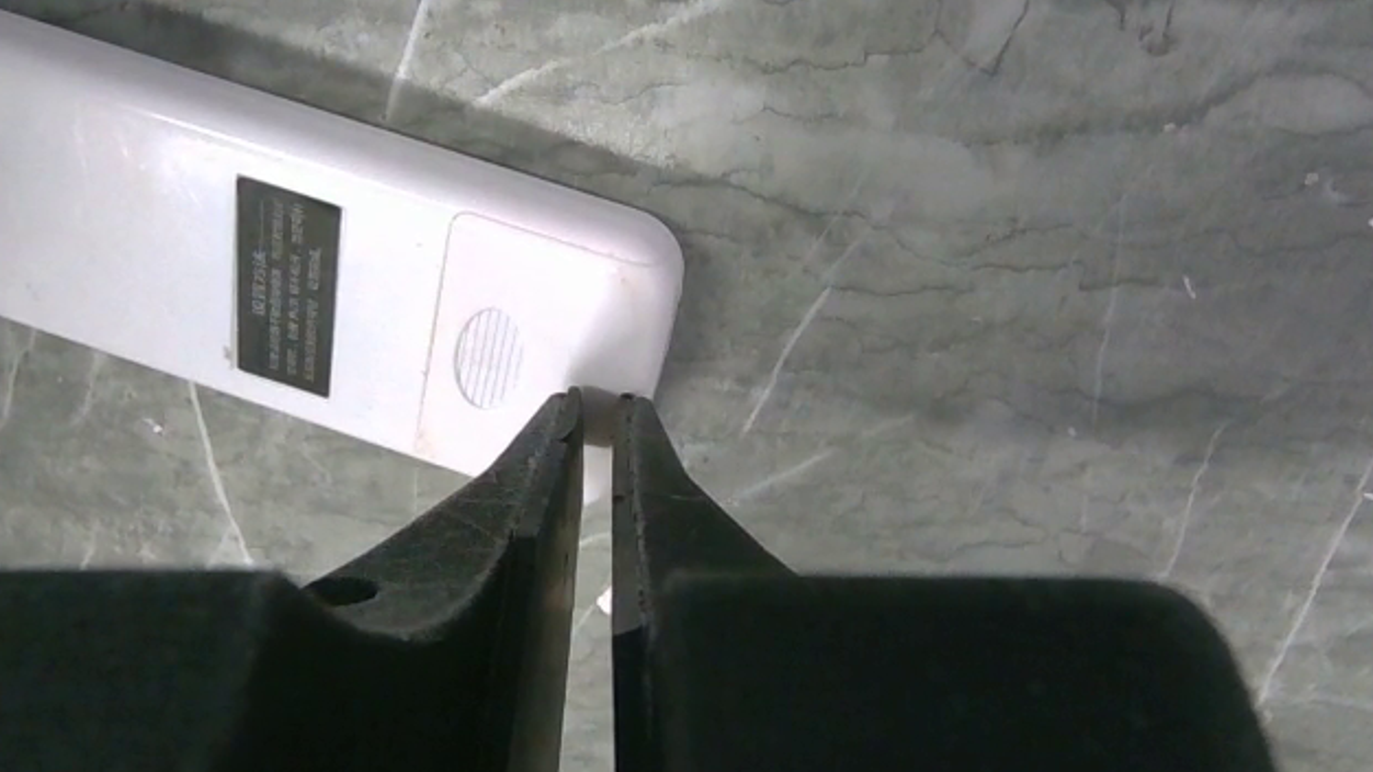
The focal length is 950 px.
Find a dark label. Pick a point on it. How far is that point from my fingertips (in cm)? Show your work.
Where the fingertips would meet: at (596, 411), depth ≈ 14.9 cm
Dark label: at (284, 220), depth ≈ 14.6 cm
Forward = object depth - fingertip depth = 14.6 - 14.9 = -0.3 cm
Right of the fingertips ≈ -4.8 cm
Down from the fingertips ≈ -3.0 cm
Total distance = √(forward² + right² + down²) = √((-0.3)² + (-4.8)² + (-3.0)²) = 5.7 cm
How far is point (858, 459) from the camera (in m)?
0.164
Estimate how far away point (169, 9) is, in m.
0.154
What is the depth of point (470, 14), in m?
0.144
